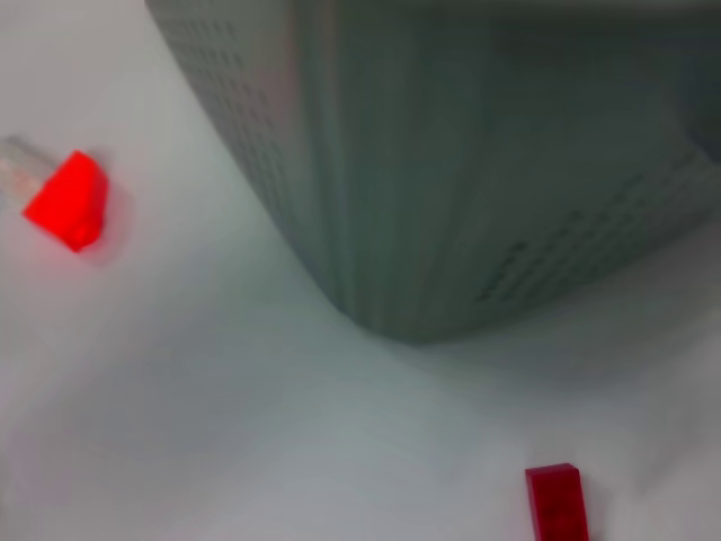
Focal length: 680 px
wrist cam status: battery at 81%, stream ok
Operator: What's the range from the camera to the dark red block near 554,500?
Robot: 22.1cm
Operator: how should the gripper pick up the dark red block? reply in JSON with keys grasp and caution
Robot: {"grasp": "close the jaws on two opposite sides of the block", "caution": "keep clear of the big grey container while approaching"}
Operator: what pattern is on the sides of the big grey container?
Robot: Its sides have rows of small holes or dimples.
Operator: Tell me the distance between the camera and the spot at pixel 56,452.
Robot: 23.4cm
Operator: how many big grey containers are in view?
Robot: There is one big grey container in view.
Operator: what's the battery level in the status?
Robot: The battery is at 81%.
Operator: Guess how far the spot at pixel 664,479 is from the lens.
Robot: 22.9cm
